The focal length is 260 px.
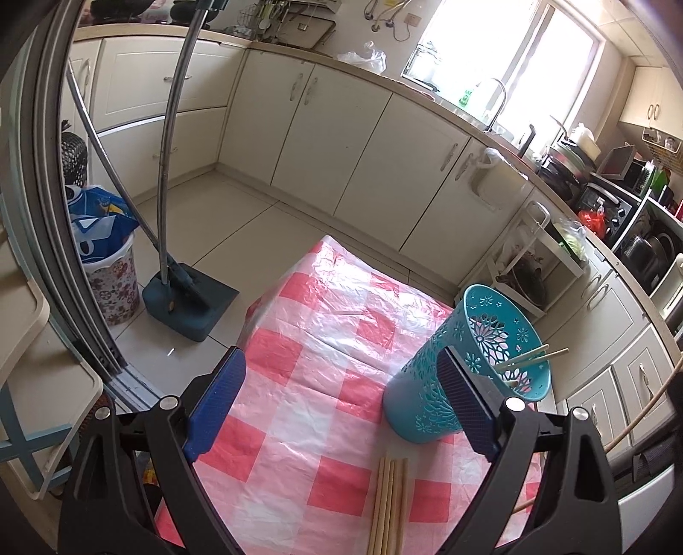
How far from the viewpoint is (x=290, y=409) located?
231mm

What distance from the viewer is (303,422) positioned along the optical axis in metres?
0.226

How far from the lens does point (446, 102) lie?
122.3cm

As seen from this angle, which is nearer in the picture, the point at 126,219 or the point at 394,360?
the point at 394,360

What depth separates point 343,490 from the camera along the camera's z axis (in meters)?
0.187

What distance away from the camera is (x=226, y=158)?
4.055ft

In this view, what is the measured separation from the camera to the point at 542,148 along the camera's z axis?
116.5 cm

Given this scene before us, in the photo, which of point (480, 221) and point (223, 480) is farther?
point (480, 221)

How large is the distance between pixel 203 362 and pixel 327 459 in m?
0.545

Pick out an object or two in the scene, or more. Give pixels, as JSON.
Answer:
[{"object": "teal basket", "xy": [465, 367]}]

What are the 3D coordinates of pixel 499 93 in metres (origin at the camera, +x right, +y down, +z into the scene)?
(0.983, -1.134, 1.091)

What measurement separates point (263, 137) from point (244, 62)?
0.434 m

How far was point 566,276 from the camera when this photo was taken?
0.886 meters

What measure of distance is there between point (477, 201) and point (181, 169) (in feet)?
4.543

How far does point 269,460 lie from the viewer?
185mm

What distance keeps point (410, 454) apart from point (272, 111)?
52.14 inches

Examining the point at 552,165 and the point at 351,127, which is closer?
the point at 351,127

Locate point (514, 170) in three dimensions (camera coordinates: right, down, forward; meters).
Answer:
(0.657, -0.402, 0.772)
